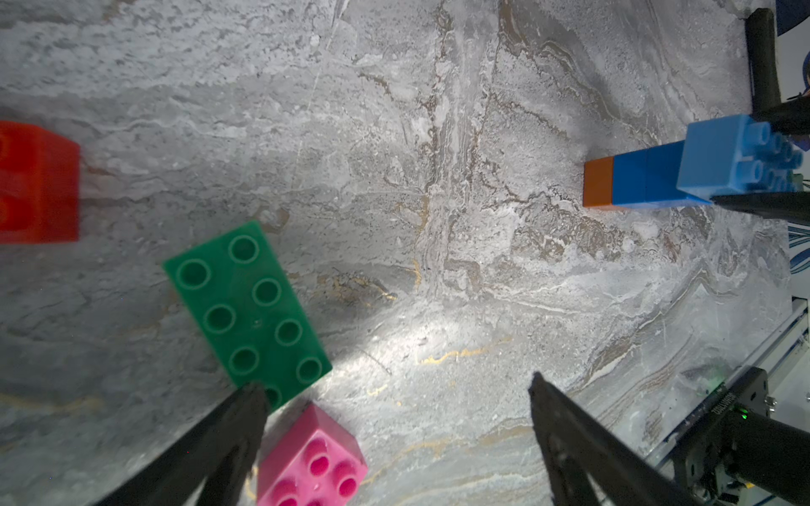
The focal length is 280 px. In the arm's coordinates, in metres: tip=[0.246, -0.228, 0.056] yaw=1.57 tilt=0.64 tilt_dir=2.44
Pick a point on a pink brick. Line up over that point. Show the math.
Pink brick: at (313, 469)
Spot straight below the gripper: (357, 351)
Offset right in the picture ≈ -0.023 m
Offset up in the picture ≈ -0.034 m
Picture right, in the arm's axes = (cos(yaw), sin(yaw)) = (cos(1.57), sin(1.57)) = (0.001, 1.000)
Picture up, in the arm's axes = (-sin(yaw), cos(yaw)) = (-1.000, 0.001)
Move = offset right · picture right + offset up · picture up = -0.023 · (0.001, 1.000) + (-0.034) · (-1.000, 0.001) = (0.034, -0.023) m
New position = tip + move = (0.246, -0.228) + (0.034, -0.023) = (0.280, -0.251) m
Distance to move = √(0.034² + (-0.023)²) = 0.041 m
Lined up before the move (within 0.02 m)? 0.041 ≥ 0.02, so no
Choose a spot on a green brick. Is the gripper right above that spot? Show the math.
Green brick: at (229, 280)
Spot straight below the gripper: (357, 351)
Offset right in the picture ≈ -0.051 m
Offset up in the picture ≈ 0.038 m
Picture right, in the arm's axes = (cos(yaw), sin(yaw)) = (cos(1.57), sin(1.57)) = (0.001, 1.000)
Picture up, in the arm's axes = (-sin(yaw), cos(yaw)) = (-1.000, 0.001)
Move = offset right · picture right + offset up · picture up = -0.051 · (0.001, 1.000) + 0.038 · (-1.000, 0.001) = (-0.038, -0.051) m
New position = tip + move = (0.246, -0.228) + (-0.038, -0.051) = (0.208, -0.279) m
Distance to move = √((-0.038)² + (-0.051)²) = 0.064 m
Lined up (within 0.02 m)? 0.064 ≥ 0.02, so no
